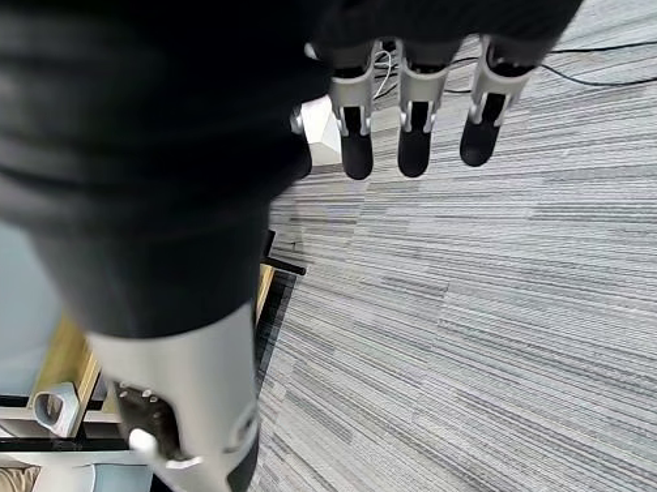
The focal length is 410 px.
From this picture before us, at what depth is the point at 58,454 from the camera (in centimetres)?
113.2

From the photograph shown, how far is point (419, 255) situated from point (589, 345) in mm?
381

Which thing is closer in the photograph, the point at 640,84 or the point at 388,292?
the point at 640,84

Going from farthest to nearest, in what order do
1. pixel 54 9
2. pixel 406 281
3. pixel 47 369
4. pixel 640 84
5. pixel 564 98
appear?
pixel 47 369 > pixel 406 281 > pixel 564 98 > pixel 640 84 > pixel 54 9

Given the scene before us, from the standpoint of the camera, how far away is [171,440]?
60 mm

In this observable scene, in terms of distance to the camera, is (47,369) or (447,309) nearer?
(447,309)

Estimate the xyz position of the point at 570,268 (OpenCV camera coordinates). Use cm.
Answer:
(38.8, 3.6, 65.1)

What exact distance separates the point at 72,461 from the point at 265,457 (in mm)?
549

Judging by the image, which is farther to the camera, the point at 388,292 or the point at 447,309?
the point at 388,292

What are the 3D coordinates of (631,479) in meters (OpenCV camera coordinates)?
(0.383, 0.296, 0.504)

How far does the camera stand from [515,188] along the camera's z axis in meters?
0.78

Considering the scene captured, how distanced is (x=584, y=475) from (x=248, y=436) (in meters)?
0.66

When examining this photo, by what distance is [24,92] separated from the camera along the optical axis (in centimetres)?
4.0

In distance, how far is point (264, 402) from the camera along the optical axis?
118.8cm

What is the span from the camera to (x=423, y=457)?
2.435 feet

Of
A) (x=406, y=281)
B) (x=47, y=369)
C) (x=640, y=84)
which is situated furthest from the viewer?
(x=47, y=369)

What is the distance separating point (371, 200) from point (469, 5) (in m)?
1.05

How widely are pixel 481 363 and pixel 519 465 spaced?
0.16 m

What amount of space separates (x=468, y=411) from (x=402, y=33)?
29.65 inches

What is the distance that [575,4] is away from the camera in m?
0.07

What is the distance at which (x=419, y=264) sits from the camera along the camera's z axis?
0.90 metres

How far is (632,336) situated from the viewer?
1.827ft

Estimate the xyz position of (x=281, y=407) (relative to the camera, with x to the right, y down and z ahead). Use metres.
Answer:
(-0.127, 0.444, 1.115)
